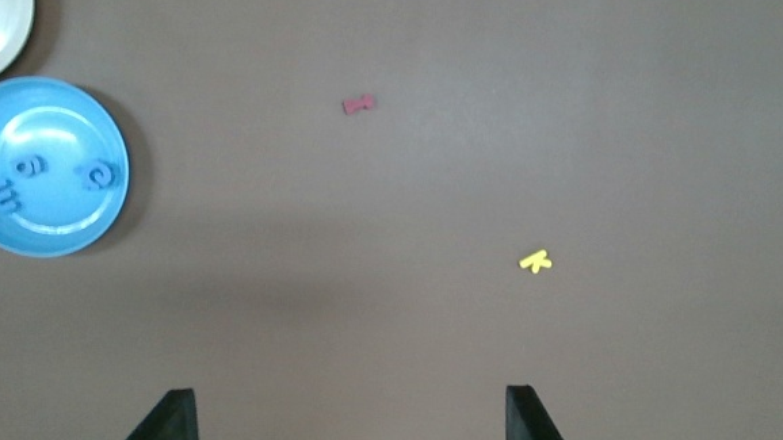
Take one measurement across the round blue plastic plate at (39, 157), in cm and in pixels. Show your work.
Actual span ≈ 19.7 cm
Opposite edges: (39, 77), (39, 256)
Span in the image = 256 − 77 = 179 px
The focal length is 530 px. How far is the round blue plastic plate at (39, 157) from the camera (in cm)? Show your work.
Distance from the camera = focal length × actual span / span in the image = 530 × 19.7 / 179 = 58.3 cm
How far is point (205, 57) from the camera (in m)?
0.587
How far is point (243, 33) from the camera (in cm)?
58.5
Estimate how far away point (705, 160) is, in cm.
60.9
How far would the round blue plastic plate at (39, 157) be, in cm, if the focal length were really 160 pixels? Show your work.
Distance from the camera = focal length × actual span / span in the image = 160 × 19.7 / 179 = 17.6 cm
